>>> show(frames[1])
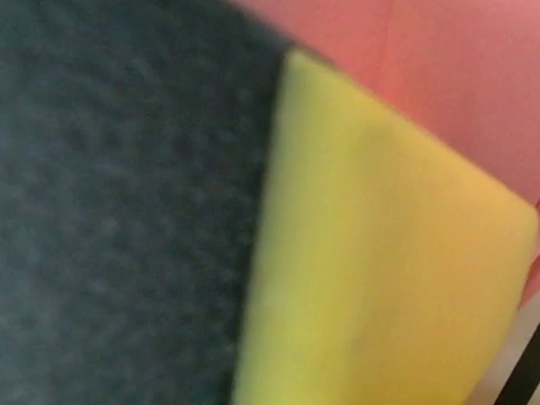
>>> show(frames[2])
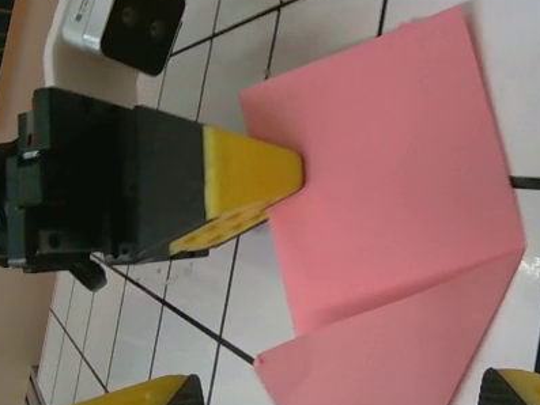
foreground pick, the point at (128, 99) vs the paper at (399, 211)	The paper at (399, 211).
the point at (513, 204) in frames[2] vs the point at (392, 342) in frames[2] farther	The point at (392, 342) in frames[2].
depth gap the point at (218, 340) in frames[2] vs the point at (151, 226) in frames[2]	11.1 cm.
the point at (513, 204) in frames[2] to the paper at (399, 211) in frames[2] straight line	4.3 cm.
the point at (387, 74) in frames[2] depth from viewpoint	20.6 cm.
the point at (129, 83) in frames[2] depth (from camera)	25.2 cm.
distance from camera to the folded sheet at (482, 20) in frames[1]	6.8 cm.
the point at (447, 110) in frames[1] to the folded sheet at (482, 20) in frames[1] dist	1.3 cm.
